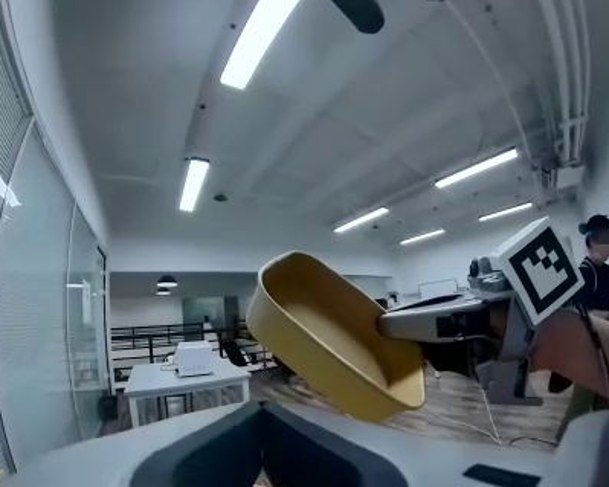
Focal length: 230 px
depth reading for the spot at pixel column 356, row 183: 484 centimeters.
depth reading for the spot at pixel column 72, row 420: 87 centimeters.
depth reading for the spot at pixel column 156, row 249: 379 centimeters.
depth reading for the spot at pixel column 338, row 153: 391 centimeters.
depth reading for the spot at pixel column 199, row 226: 440 centimeters.
